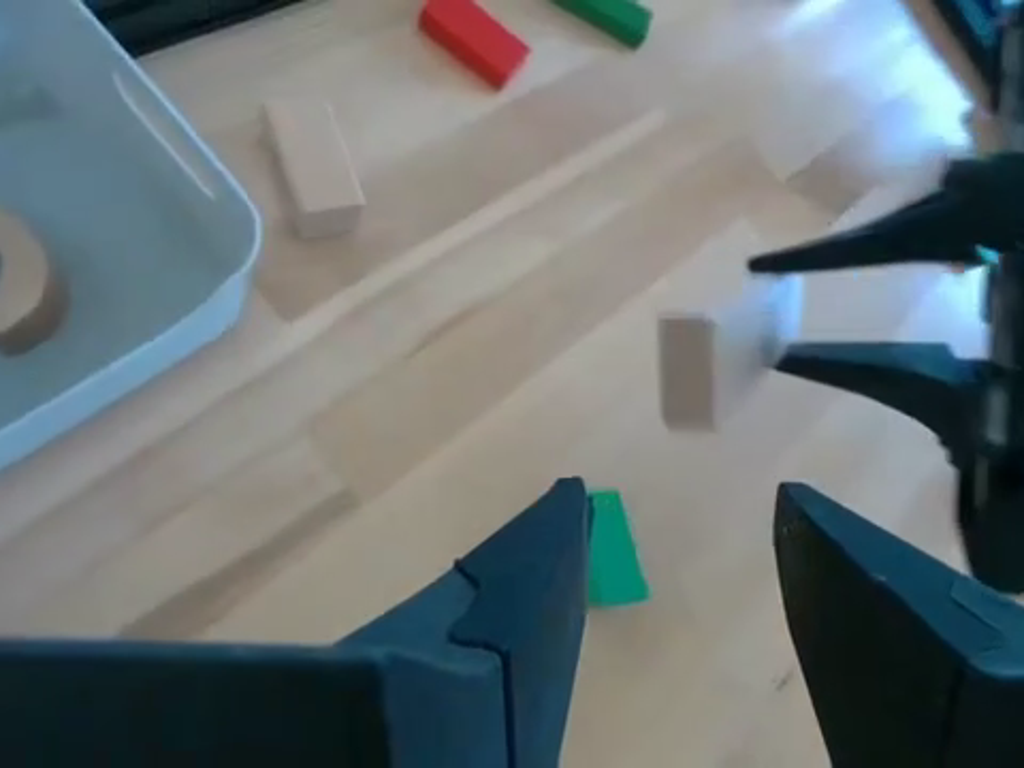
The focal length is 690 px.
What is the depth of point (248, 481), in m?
0.315
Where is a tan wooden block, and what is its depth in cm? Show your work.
Location: (299, 118)
Endpoints: (299, 100), (336, 236)
Size in the image = sqrt((336 - 299)^2 + (236 - 100)^2) = 141 px
True size: about 6.6 cm
Depth = focal length * true size / size in the image = 690 * 6.6 / 141 = 32.3 cm
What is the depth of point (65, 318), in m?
0.293
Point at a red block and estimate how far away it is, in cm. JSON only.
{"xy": [504, 54], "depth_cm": 41.1}
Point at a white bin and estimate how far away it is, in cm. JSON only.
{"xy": [58, 139], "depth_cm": 30.5}
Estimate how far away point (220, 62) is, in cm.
34.9
